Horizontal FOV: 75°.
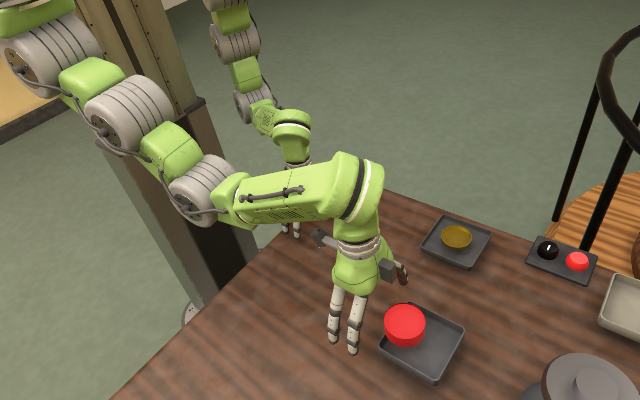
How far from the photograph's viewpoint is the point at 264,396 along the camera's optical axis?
76.2 cm

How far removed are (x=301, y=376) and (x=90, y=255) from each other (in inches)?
73.15

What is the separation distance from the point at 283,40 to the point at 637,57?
284.9 centimetres

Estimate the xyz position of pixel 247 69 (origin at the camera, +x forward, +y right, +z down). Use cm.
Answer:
(106.6, -18.4, -33.1)

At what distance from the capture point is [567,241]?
66.64 inches

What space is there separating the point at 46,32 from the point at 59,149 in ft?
9.44

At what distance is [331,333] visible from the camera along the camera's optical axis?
2.087ft

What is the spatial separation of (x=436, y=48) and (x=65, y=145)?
117.83 inches

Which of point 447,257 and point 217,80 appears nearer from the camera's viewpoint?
point 447,257

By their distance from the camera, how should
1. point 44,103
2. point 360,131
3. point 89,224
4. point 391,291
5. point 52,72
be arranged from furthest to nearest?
point 44,103, point 360,131, point 89,224, point 391,291, point 52,72

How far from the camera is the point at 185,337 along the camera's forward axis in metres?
0.88

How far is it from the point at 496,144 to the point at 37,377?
2.51 meters

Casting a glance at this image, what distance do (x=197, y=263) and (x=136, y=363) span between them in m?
0.70

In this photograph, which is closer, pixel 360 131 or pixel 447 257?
pixel 447 257

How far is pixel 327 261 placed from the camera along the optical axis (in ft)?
3.19

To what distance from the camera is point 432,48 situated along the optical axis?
11.366ft

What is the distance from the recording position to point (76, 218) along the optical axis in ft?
8.09

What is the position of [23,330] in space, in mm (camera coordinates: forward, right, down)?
(1914, -1350, 594)

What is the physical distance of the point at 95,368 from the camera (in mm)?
1718

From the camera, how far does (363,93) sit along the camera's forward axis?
307.6 centimetres

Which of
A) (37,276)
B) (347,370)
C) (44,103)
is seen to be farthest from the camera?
(44,103)

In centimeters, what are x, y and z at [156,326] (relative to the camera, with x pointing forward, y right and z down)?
(182.7, -71.1, 55.0)

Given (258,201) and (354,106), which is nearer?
(258,201)
